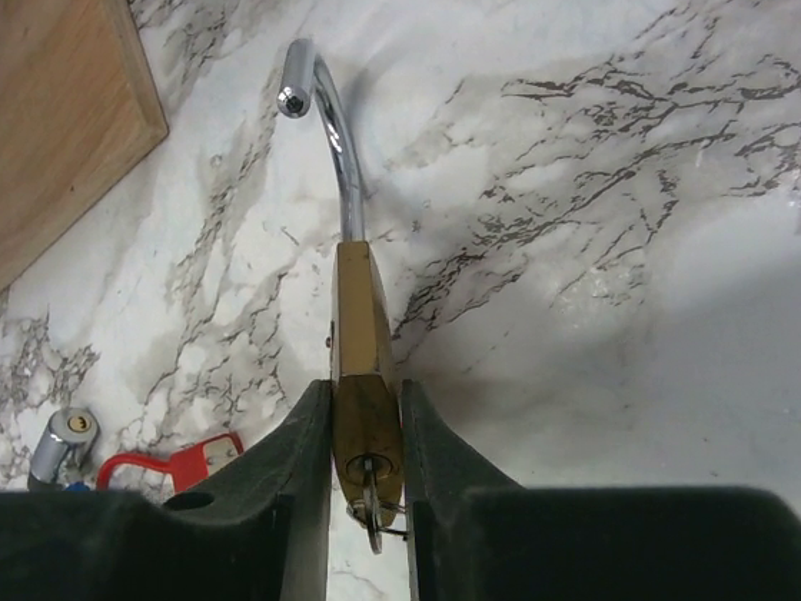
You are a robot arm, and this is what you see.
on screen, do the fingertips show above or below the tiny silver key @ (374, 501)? The fingertips appear above the tiny silver key @ (374, 501) in the shot.
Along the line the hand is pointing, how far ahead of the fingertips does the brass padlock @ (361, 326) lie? It's 0.006m.
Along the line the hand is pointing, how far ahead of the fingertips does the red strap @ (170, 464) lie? It's 0.031m.
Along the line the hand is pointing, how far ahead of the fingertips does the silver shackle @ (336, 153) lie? It's 0.084m.
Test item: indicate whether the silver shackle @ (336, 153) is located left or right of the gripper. Left, that's it.
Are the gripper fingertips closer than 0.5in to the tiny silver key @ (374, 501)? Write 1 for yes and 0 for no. 0
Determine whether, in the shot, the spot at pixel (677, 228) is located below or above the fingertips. The spot at pixel (677, 228) appears above the fingertips in the shot.
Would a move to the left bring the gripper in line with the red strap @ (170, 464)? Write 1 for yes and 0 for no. 1
